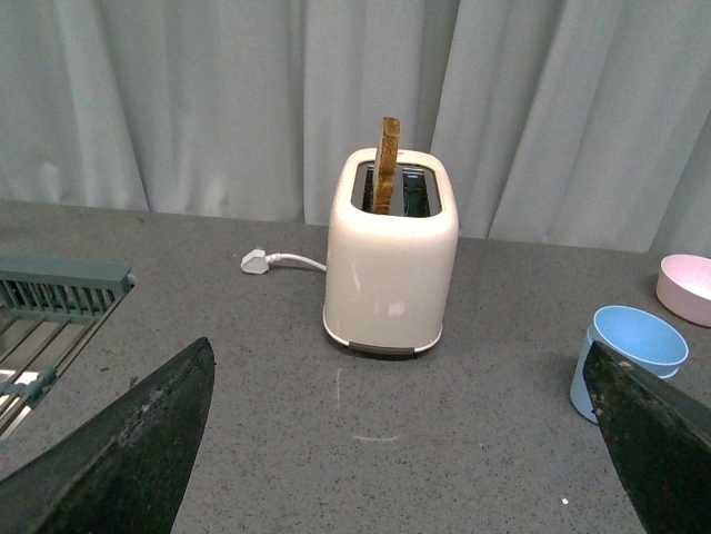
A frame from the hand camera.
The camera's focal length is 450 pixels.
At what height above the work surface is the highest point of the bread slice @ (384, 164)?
Approximately 0.238 m.
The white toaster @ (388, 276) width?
Approximately 0.123 m.
